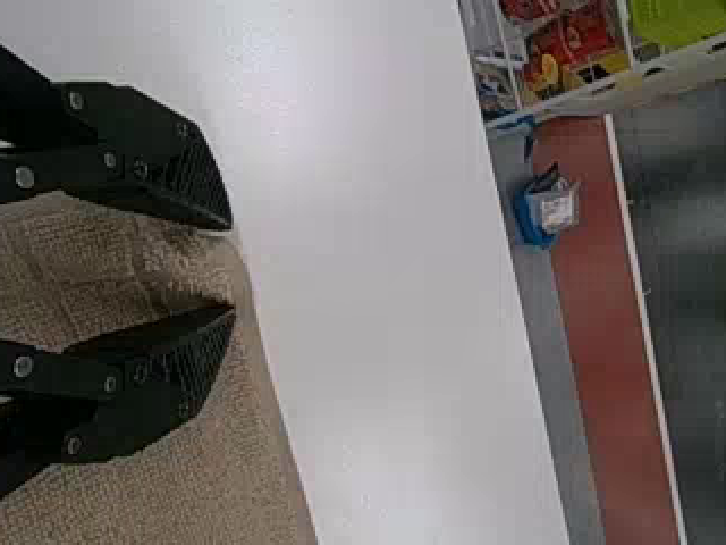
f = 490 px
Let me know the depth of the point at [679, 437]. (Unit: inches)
107.1 inches.
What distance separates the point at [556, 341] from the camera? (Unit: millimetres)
1936 millimetres.
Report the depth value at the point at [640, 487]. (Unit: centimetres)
232.3 centimetres.
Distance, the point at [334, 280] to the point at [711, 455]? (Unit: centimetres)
383.7 centimetres.
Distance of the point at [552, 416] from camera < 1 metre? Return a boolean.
False
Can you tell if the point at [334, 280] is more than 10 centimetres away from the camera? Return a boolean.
True
